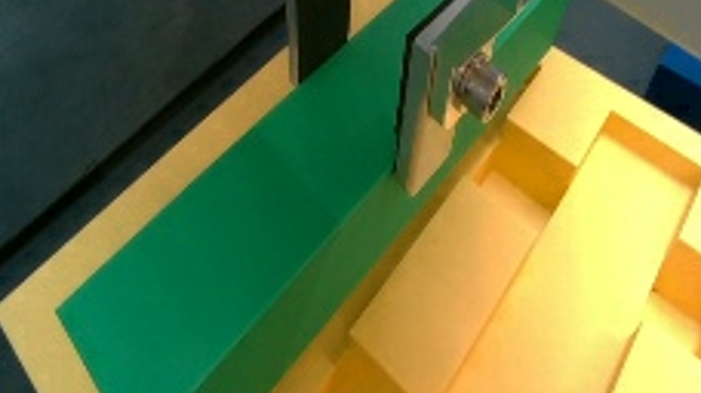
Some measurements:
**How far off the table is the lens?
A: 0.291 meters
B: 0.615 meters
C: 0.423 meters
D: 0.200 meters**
D

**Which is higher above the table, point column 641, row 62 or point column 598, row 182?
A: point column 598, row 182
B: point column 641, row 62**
A

